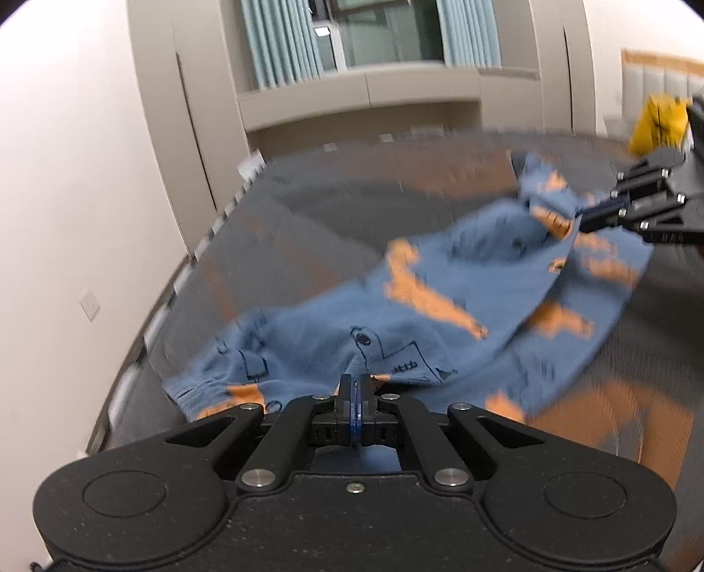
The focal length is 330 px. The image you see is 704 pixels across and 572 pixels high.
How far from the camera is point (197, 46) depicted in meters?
1.211

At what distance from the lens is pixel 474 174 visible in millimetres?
627

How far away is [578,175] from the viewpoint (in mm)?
589

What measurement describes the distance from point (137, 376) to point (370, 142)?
1169mm

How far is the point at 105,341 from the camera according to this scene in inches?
39.63

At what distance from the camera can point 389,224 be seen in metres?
0.445

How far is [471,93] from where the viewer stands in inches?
61.90

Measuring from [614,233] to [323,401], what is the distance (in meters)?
0.436

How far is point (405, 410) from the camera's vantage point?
97mm

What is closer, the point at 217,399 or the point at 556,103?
the point at 217,399

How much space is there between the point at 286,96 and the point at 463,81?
3.348 ft

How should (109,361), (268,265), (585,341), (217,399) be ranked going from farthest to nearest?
(109,361)
(268,265)
(585,341)
(217,399)

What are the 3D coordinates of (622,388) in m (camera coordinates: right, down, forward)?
(0.186, 0.058, 0.169)

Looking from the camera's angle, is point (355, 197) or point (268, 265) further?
point (355, 197)

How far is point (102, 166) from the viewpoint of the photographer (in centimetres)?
104.0

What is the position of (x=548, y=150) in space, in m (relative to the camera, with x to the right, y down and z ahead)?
(0.614, -0.497, 0.836)

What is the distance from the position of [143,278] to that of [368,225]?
138.3cm
